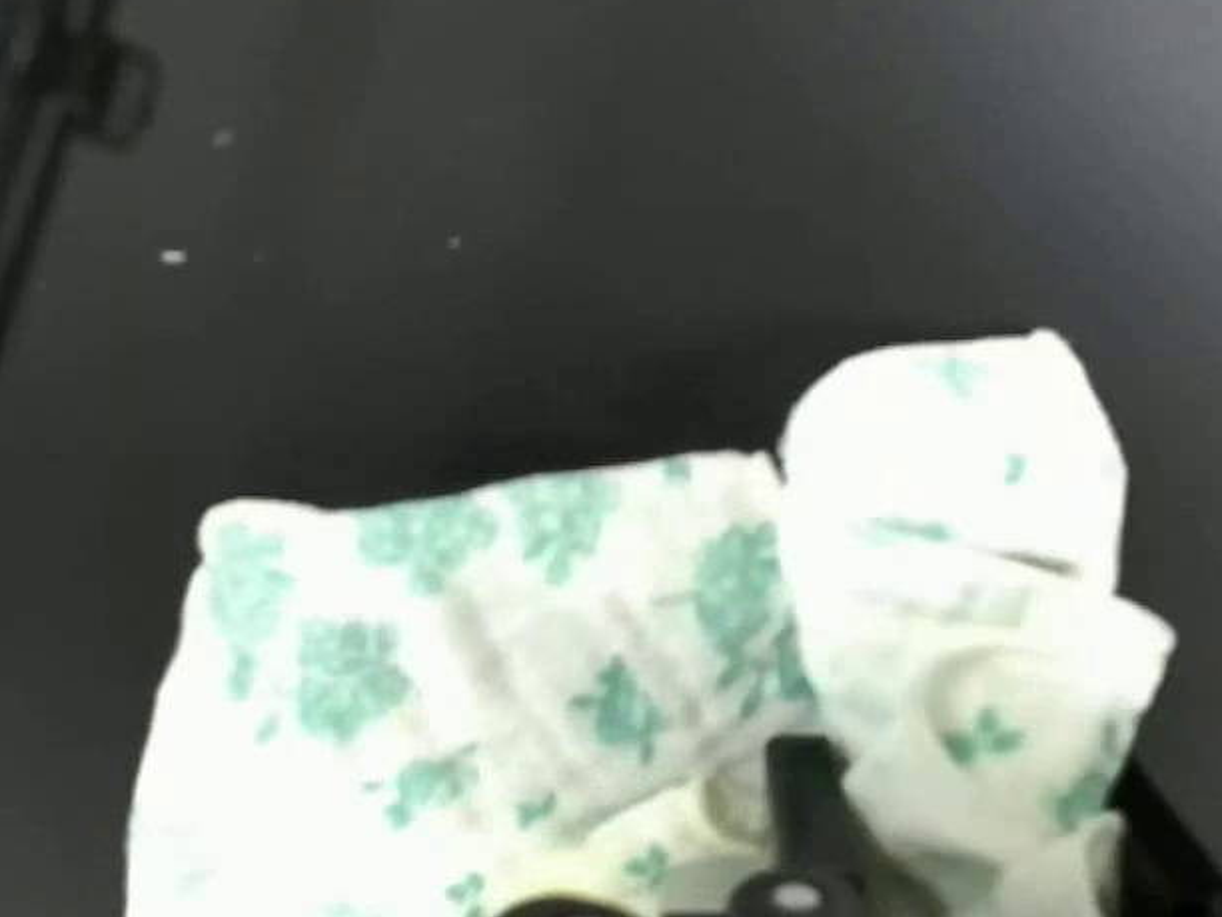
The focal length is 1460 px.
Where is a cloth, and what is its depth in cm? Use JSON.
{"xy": [486, 684], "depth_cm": 15.2}
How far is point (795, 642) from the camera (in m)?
0.154
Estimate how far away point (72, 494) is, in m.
0.160
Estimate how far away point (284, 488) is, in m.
0.161
